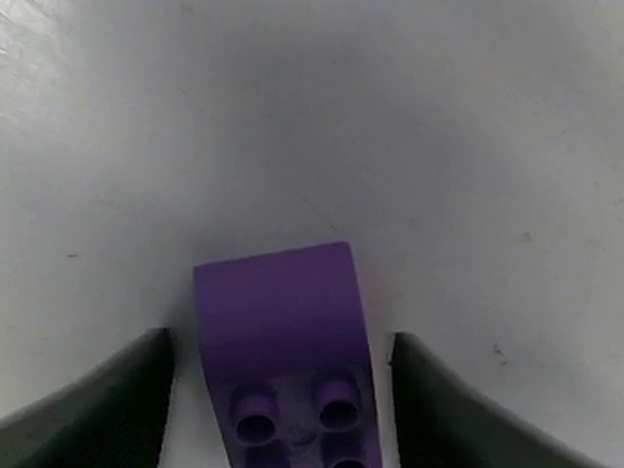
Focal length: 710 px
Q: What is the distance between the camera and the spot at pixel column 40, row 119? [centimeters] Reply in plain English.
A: From where the picture was taken, the spot at pixel column 40, row 119 is about 12.4 cm away.
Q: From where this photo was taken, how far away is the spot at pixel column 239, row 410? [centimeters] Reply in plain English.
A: Measured from the camera, the spot at pixel column 239, row 410 is 12.9 cm away.
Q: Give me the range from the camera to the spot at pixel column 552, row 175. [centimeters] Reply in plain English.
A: The scene depth at the spot at pixel column 552, row 175 is 13.8 cm.
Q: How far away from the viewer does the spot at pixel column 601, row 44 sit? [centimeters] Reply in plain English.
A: The spot at pixel column 601, row 44 is at a depth of 12.6 cm.
